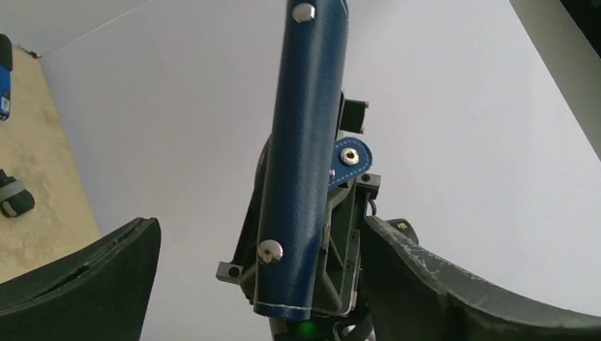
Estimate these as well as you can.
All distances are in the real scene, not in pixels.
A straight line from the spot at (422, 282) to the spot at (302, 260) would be 1.5 in long.
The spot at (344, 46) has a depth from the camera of 5.2 in.
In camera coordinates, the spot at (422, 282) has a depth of 3.5 in.
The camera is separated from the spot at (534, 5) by 76.4 in.
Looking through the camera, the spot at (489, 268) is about 28.9 in away.
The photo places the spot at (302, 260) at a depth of 4.6 in.
